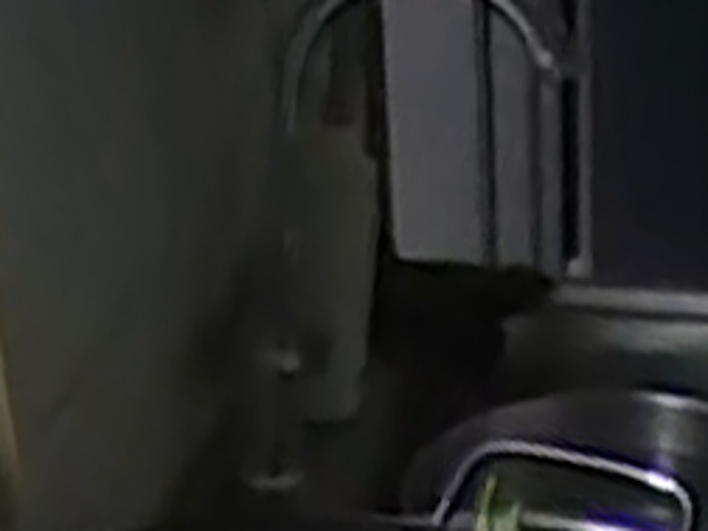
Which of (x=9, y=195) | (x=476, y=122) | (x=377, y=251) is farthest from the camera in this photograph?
(x=476, y=122)

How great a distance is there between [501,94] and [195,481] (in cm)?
99.2

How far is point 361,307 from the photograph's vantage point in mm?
1290

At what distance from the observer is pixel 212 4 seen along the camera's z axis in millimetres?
1120

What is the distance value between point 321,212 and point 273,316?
7.2 centimetres

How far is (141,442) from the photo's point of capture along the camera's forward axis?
1.194 m

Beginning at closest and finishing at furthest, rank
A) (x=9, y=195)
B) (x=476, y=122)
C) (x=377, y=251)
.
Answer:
(x=9, y=195) → (x=377, y=251) → (x=476, y=122)

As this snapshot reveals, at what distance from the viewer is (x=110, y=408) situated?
1.192m

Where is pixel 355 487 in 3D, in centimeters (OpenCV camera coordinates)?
(0.1, 13.6, 125.2)

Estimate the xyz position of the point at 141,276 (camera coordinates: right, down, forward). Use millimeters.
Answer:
(-121, 6, 1160)

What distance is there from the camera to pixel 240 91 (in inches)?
45.72

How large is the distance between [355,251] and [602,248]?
1.148m

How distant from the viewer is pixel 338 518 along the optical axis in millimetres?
1222

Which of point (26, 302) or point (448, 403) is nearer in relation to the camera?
point (26, 302)

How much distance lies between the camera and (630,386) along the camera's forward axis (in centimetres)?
138.1

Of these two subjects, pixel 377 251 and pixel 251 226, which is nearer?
pixel 251 226

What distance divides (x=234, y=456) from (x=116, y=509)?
78 mm

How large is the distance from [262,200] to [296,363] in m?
0.097

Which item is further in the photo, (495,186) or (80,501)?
(495,186)

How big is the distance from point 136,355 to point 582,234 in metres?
1.212

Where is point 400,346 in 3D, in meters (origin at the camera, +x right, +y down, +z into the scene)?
(0.030, 0.053, 1.331)

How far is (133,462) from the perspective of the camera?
119.8cm

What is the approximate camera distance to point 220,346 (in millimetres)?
1184
